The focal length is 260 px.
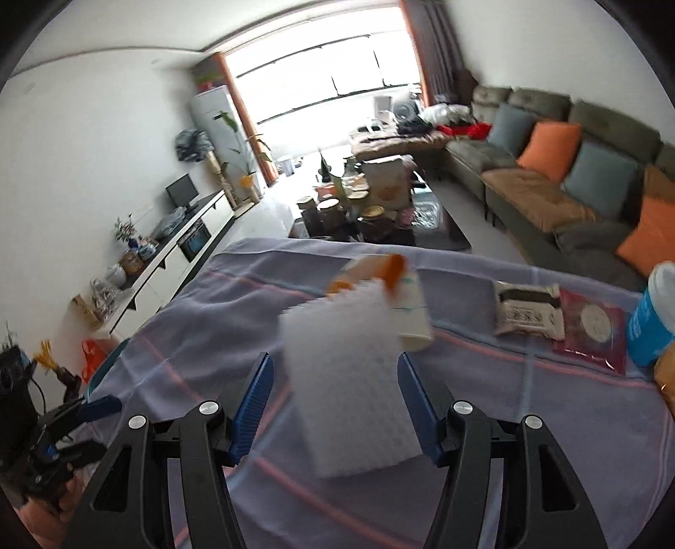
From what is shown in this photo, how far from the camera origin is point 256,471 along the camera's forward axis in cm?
14.4

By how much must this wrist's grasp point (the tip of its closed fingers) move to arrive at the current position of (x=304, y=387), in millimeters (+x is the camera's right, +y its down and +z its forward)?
(-19, 22, 21)

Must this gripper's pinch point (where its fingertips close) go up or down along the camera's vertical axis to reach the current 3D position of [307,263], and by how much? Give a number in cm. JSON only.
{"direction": "up", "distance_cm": 6.7}

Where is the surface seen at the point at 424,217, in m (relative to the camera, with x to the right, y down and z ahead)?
(0.347, -0.279, 0.922)

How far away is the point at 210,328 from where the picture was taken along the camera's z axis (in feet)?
0.85

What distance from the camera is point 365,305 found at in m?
0.16

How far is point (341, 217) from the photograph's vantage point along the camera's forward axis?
101.8 centimetres

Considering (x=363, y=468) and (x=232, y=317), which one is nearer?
(x=363, y=468)

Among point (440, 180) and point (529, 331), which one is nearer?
point (529, 331)

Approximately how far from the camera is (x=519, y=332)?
16.2cm

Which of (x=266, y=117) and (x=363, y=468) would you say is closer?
(x=363, y=468)

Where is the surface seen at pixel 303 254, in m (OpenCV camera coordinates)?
(-0.035, -0.042, 0.303)

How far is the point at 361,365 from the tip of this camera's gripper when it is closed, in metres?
0.02

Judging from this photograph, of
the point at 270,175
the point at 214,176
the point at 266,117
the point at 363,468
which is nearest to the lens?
the point at 363,468

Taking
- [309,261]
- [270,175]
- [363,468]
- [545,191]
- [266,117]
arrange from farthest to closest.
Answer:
[266,117] → [270,175] → [545,191] → [309,261] → [363,468]

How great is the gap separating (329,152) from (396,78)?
6.297 ft

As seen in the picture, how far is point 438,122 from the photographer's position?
2.04 m

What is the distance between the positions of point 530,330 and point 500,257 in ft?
4.18

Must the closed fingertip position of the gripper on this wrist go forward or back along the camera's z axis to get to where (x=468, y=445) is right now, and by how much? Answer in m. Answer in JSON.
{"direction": "back", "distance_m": 0.075}

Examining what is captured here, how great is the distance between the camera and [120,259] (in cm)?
151.6

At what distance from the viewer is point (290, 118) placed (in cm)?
393.3

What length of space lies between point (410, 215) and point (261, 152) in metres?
2.93

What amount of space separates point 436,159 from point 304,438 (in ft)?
7.57

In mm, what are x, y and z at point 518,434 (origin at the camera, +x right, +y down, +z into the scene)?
(59, 46, 57)

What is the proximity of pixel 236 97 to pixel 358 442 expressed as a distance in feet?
12.77

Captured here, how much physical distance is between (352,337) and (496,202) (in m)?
1.43

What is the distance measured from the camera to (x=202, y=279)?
1.187ft
